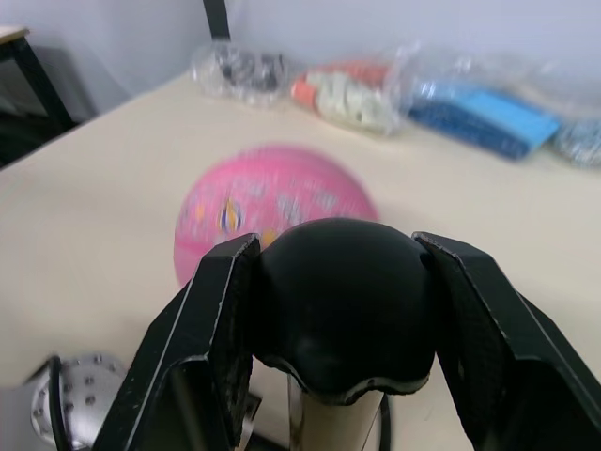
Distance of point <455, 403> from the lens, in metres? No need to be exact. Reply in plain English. From the lens, point <455, 403> is about 0.07 m away.
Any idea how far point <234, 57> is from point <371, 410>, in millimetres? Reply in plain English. Point <234, 57> and point <371, 410> sit about 760 mm from each other.
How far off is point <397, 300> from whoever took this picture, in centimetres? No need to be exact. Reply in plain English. Point <397, 300> has a depth from the camera of 7 cm.
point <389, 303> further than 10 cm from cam no
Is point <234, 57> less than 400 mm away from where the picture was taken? no
